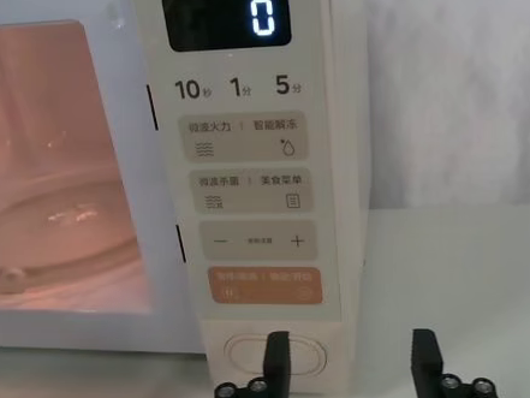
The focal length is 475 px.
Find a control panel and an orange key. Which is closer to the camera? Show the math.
Control panel: pixel (250, 152), depth ≈ 21.3 cm
Orange key: pixel (268, 286), depth ≈ 24.0 cm
Compare the depths: 21.3 < 24.0
Answer: control panel
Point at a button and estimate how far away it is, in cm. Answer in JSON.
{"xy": [308, 356], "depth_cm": 25.6}
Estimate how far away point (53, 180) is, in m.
0.514
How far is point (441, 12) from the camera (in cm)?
50.5
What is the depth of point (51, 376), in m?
0.309
